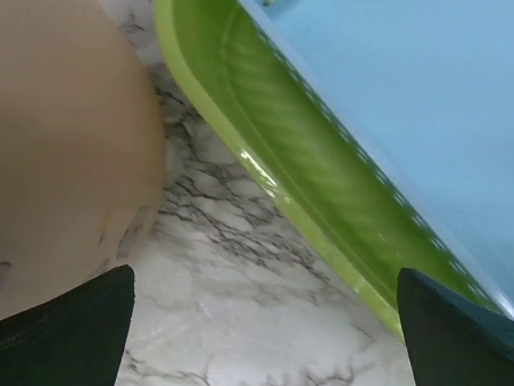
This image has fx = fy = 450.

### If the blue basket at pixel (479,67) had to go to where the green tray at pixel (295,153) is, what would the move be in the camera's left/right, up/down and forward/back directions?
0.111 m to the left, then 0.050 m down, then 0.011 m forward

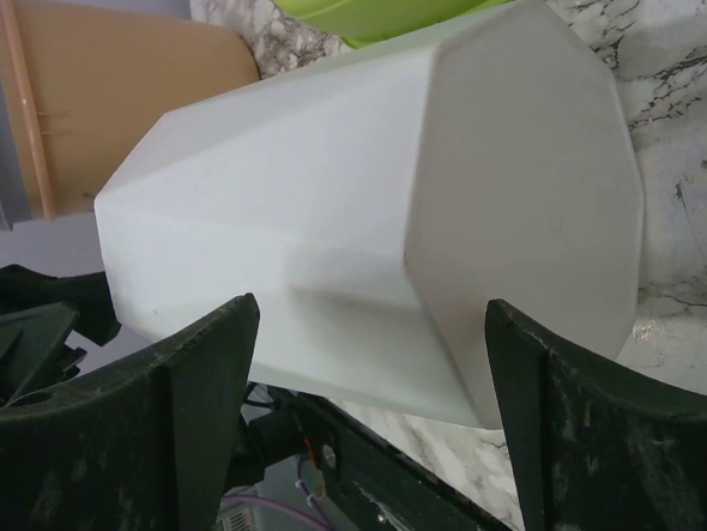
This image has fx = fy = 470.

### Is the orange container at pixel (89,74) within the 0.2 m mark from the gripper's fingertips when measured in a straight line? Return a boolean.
false

